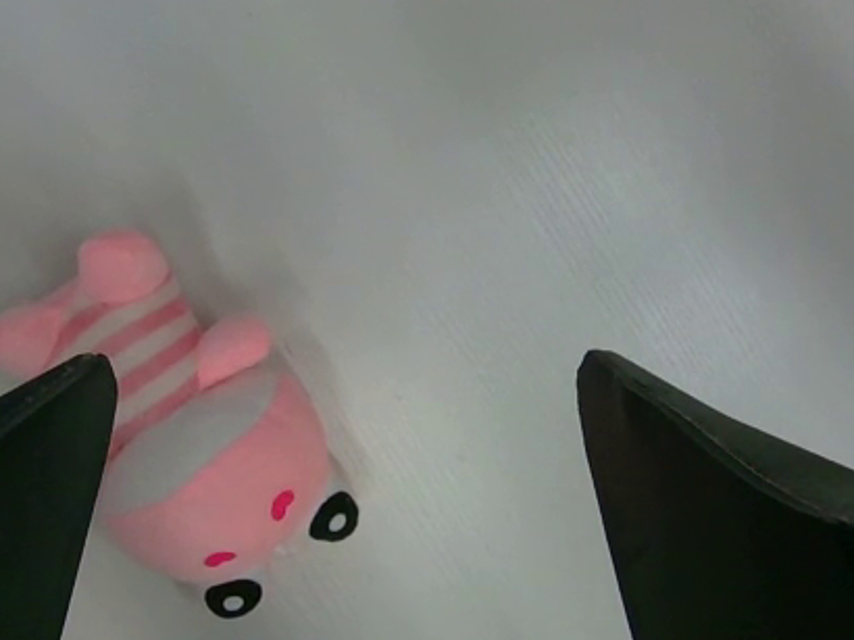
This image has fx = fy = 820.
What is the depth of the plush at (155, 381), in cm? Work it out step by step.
Physical size ≈ 17.0 cm
Edges: (78, 267), (273, 556)
Size in the image = √((273 − 78)² + (556 − 267)²) = 349 px
Depth = focal length × physical size ÷ size in the image = 820 × 17.0 ÷ 349 = 39.9 cm
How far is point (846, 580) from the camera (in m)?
0.069
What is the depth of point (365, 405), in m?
0.462
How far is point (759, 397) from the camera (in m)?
0.473
